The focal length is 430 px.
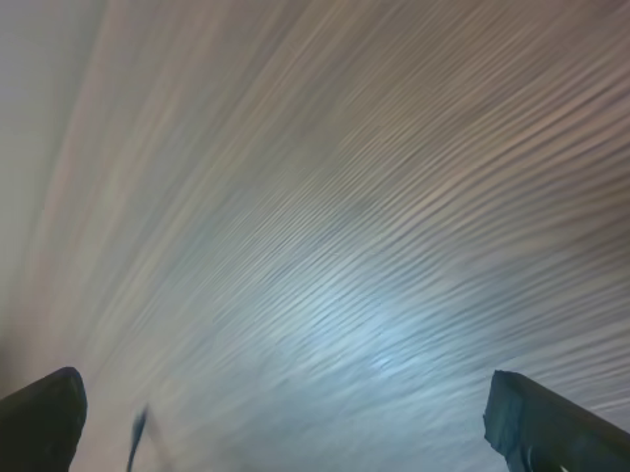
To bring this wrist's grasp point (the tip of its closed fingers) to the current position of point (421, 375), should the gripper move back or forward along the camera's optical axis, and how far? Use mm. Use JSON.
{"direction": "forward", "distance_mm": 65}

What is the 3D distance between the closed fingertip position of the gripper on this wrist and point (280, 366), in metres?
0.125

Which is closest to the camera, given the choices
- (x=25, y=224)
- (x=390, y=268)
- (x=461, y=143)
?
(x=461, y=143)

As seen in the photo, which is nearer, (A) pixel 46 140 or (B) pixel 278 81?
(B) pixel 278 81

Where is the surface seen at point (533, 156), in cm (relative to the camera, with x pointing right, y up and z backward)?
(6.6, 2.4, -13.2)

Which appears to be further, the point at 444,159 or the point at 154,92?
the point at 154,92

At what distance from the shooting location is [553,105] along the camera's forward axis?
0.128 m

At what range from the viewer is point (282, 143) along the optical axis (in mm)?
212

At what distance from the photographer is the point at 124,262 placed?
354mm

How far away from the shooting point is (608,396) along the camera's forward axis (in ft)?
0.393

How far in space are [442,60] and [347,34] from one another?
1.95 inches

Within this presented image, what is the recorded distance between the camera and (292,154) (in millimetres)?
207

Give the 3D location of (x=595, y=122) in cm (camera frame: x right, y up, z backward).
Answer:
(7.8, 3.2, -12.1)

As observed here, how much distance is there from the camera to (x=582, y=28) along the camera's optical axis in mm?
123

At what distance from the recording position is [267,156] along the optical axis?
22.0 centimetres

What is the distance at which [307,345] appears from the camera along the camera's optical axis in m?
0.201

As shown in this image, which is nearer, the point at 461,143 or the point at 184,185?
the point at 461,143

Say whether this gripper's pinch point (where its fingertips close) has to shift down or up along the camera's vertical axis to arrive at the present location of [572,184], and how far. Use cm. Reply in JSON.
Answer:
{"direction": "up", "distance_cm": 5.0}

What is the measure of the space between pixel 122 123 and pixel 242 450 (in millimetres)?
274

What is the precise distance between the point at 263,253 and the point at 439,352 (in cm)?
10.5

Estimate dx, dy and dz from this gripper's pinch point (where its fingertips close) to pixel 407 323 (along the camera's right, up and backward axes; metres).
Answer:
(0.040, 0.002, -0.069)

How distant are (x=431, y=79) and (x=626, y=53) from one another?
5.7 cm

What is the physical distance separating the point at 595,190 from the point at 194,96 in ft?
0.750

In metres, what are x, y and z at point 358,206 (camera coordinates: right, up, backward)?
(0.018, 0.012, -0.179)

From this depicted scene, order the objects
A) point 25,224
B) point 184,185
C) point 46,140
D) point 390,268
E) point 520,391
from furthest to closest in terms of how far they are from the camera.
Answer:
point 25,224 > point 46,140 > point 184,185 > point 390,268 > point 520,391

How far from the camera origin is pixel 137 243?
336 millimetres
